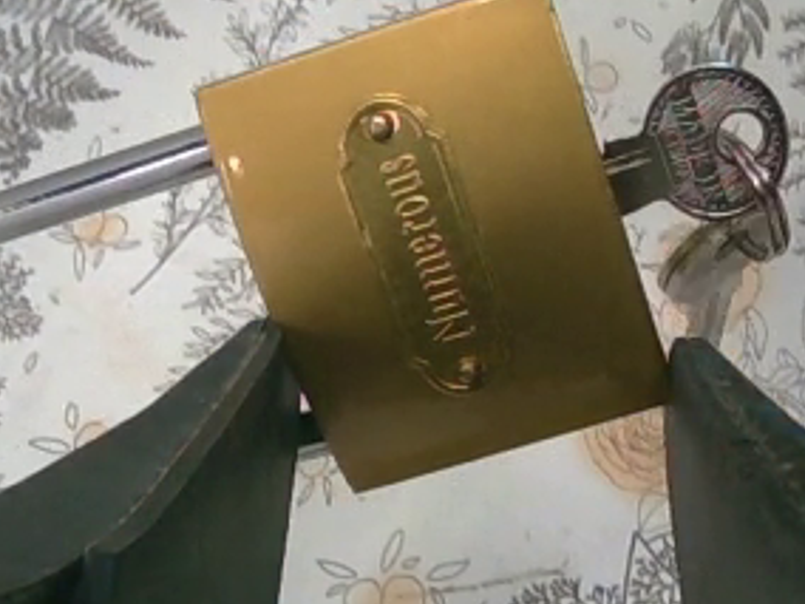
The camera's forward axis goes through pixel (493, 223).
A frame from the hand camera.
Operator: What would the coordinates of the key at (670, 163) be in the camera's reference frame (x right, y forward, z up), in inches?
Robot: (0.9, 5.5, 0.3)
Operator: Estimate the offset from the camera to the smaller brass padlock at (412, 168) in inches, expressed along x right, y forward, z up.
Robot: (-0.4, 5.2, 0.3)
